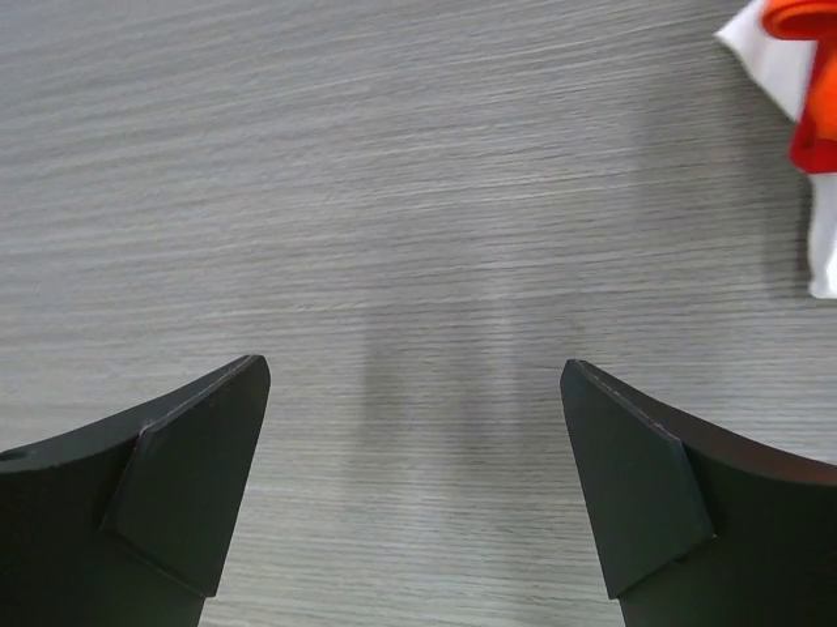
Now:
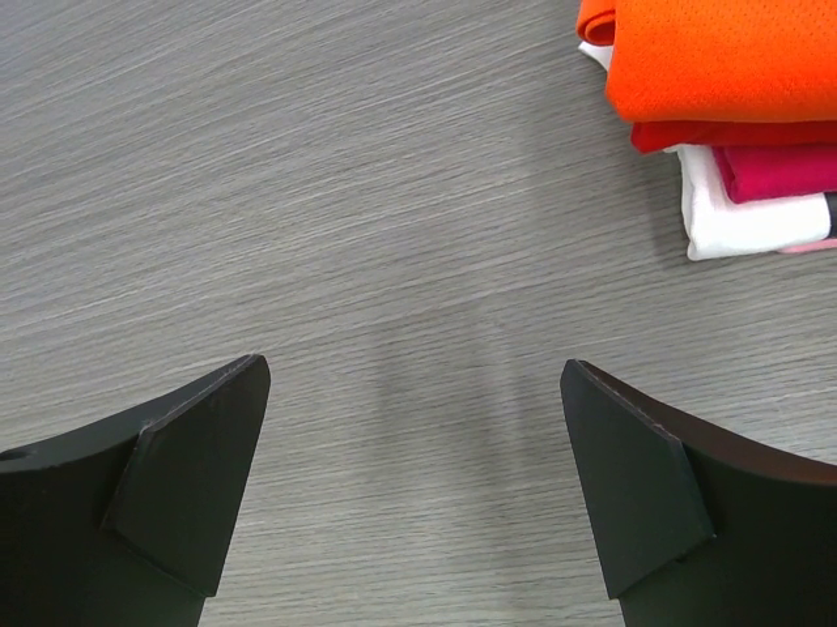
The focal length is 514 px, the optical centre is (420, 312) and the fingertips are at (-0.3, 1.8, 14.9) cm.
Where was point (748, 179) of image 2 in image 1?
out of view
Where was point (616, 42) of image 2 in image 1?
[823, 37]
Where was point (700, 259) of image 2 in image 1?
[824, 297]
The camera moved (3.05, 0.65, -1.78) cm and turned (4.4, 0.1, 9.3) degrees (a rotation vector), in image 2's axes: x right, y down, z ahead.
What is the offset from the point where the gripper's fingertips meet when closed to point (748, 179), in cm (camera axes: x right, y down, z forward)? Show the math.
In image 1: out of view, so can't triangulate
Depth by eye ≈ 16.6 cm
Right of the camera = (x - centre x) * depth / focal length = (748 - 420) * 16.6 / 514 = 10.6 cm
Down from the camera = (y - centre y) * depth / focal length = (179 - 312) * 16.6 / 514 = -4.3 cm
From the fingertips = (right, down, depth) - fingertips = (10.6, -4.3, 16.6) - (-0.3, 1.8, 14.9) = (10.9, -6.1, 1.7) cm
Would the fingertips close on that exact spot? no
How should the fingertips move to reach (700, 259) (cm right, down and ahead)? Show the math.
In image 1: (824, 297)
Lens distortion: small
With the camera's turn undone = (824, 297) rotated by (-4.4, -0.1, -9.3) degrees = (816, 272)
Shift in x = 816 - 700 = 116 px
Pixels from centre = 816 - 420 = 396 px
Depth = (focal length * move right - pixels from centre * move ahead) / shift = (514 * 3.05 - 396 * (-1.78)) / 116 = (1567.7 - (-704.88)) / 116 = 2272.58 / 116 = 19.6 cm
Right of the camera = (x - centre x) * depth / focal length = (700 - 420) * 19.6 / 514 = 10.7 cm
Down from the camera = (y - centre y) * depth / focal length = (259 - 312) * 19.6 / 514 = -2.0 cm
From the fingertips = (right, down, depth) - fingertips = (10.7, -2.0, 19.6) - (-0.3, 1.8, 14.9) = (11.0, -3.8, 4.7) cm
Would the fingertips close on that exact spot? no
